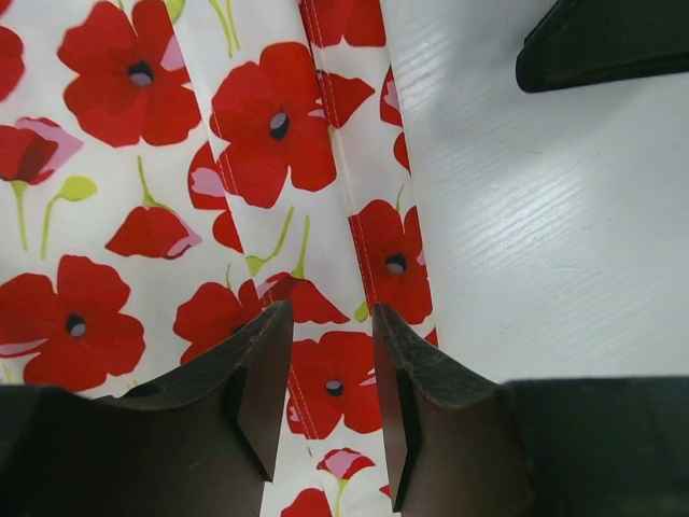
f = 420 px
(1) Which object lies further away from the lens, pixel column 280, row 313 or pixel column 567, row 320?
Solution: pixel column 567, row 320
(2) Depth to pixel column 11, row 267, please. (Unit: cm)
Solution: 17.6
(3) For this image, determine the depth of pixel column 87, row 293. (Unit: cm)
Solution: 18.2
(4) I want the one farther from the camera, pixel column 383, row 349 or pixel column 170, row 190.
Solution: pixel column 170, row 190
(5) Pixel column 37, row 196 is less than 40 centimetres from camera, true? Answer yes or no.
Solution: Yes
